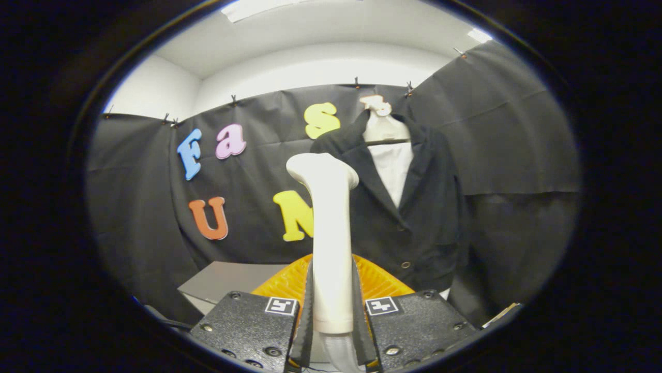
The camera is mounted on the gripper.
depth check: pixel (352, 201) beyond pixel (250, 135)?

No

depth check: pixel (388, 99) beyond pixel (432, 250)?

Yes

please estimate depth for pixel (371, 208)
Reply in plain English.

The image puts pixel (371, 208) at a depth of 0.387 m.

